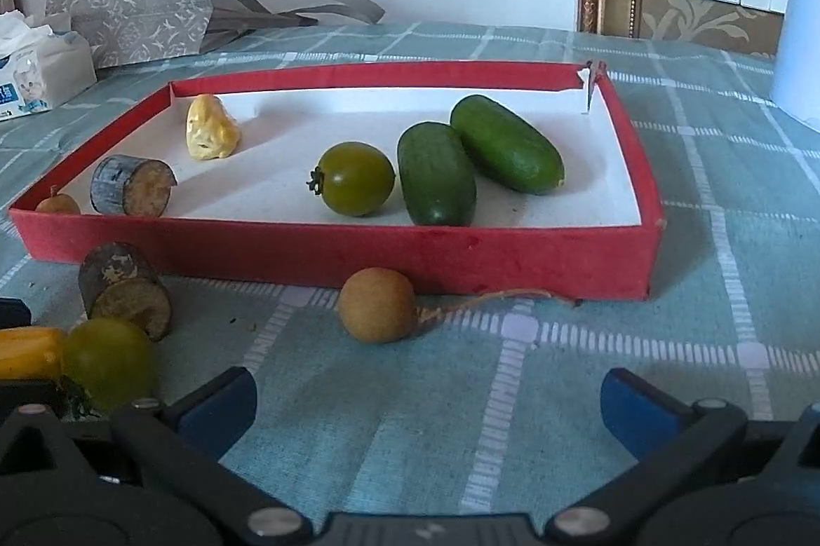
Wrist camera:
Q1. If a horizontal line swept up the image from its bottom edge, which would it touch first, the brown longan at 376,314 or the pale yellow fruit at 211,129?
A1. The brown longan

Q2. A rope from the camera is just long enough to reach the pale yellow fruit at 211,129. Would it reach the tissue pack at 33,78 too?
A2. No

Q3. Suppose you stand behind the camera facing the same way. Which shoulder, right or left, is the pale yellow fruit at 211,129 closer to?
A3. Left

Q4. If the tissue pack at 33,78 were shoved sideways into the green tomato at 353,178, which side of the tissue pack at 33,78 would take the hit, right or left, as the camera sees it?
A4. Right

Q5. To list the pale yellow fruit at 211,129 after the brown longan at 376,314 when naming things across the image from one edge to the other, which edge, left or right, do you begin at?
A5. Right

Q6. Which side should I shove the grey patterned bag at 142,6 from, right or left, so it slides out of the frame across the more distant side edge?
A6. Left

